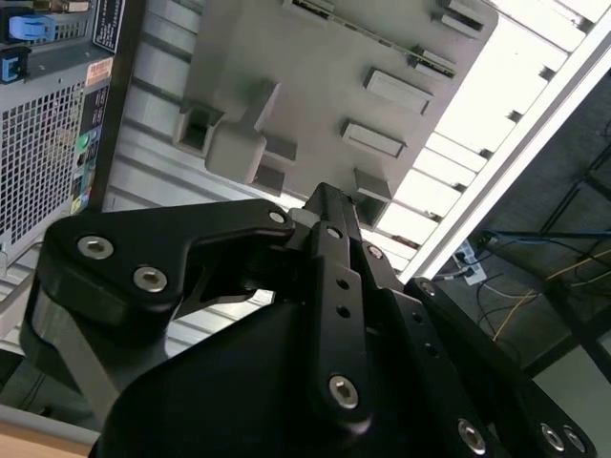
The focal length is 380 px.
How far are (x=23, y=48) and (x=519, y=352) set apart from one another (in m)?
1.954

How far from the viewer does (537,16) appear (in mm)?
295

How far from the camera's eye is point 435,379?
77 mm

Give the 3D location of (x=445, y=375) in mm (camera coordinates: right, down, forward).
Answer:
(30, 32, 80)

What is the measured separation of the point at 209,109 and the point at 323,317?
293 millimetres

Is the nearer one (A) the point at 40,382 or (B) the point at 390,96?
(B) the point at 390,96

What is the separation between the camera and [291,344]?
8.1 cm

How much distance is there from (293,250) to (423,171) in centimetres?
28.7

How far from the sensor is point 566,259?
1362 mm

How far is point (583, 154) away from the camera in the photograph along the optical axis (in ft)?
3.876

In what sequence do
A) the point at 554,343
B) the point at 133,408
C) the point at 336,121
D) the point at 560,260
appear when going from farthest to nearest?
the point at 554,343 → the point at 560,260 → the point at 336,121 → the point at 133,408

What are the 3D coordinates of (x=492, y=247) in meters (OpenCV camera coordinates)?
(0.670, 0.077, 1.341)

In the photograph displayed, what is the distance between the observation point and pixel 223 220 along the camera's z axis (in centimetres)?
10.3

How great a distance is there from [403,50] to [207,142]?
17.4 centimetres

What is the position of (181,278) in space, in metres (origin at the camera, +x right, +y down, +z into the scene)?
(-0.025, 0.011, 0.078)

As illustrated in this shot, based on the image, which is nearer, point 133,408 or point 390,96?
point 133,408

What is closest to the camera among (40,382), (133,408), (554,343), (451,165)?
(133,408)

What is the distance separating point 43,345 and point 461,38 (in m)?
0.331

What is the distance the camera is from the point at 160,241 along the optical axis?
84 millimetres

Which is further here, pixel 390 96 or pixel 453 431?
pixel 390 96

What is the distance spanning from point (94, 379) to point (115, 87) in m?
0.315

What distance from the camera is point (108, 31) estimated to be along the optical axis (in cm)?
29.5

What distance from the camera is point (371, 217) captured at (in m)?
0.357
